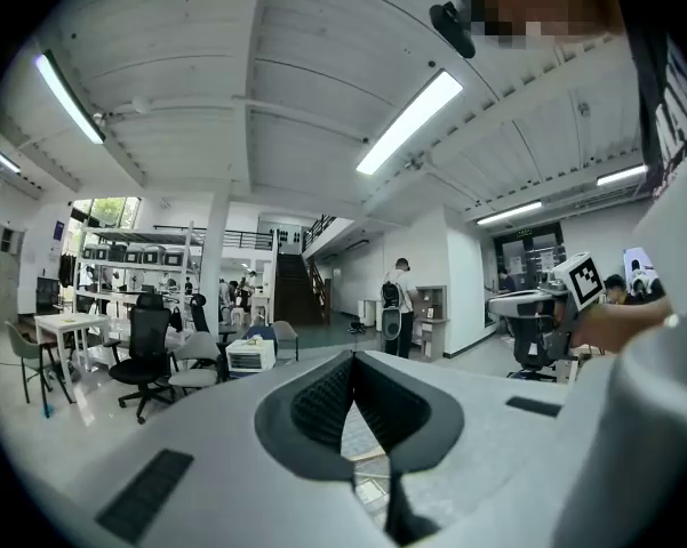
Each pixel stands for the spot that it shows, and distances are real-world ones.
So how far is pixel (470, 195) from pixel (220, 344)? 4.24 meters.
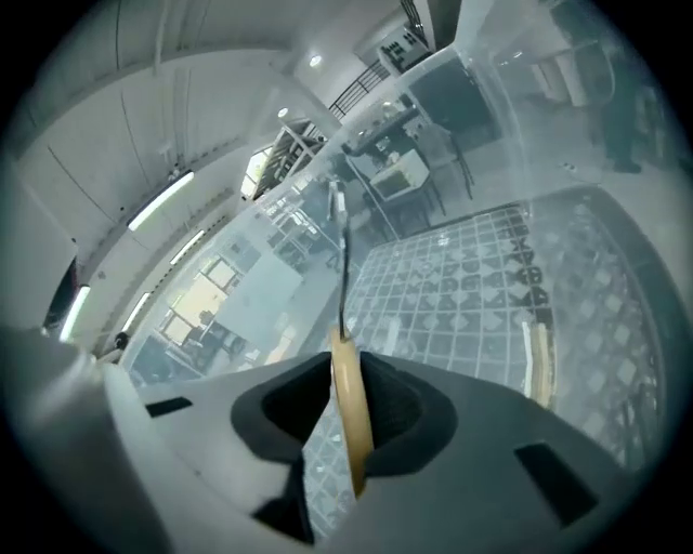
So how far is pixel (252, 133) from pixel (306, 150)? 1.73 meters.
